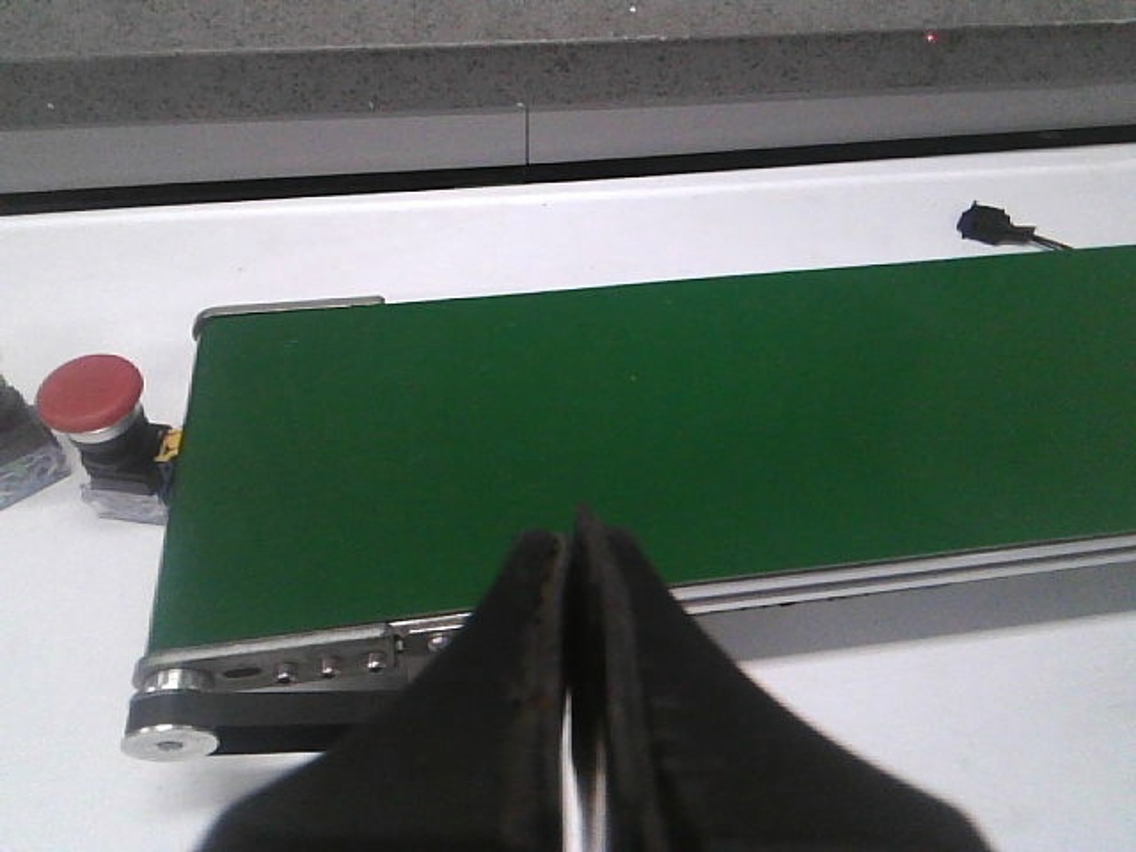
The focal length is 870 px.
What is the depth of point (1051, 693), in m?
0.350
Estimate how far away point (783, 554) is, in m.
0.309
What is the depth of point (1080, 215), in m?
0.549
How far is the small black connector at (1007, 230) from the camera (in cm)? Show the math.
Real span ≈ 6.6 cm
Edge pixels: (960, 218), (1067, 245)
Span in pixels = √((1067 − 960)² + (245 − 218)²) = 110 px
Distance from the camera = focal length × real span ÷ span in pixels = 870 × 6.6 ÷ 110 = 52.2 cm
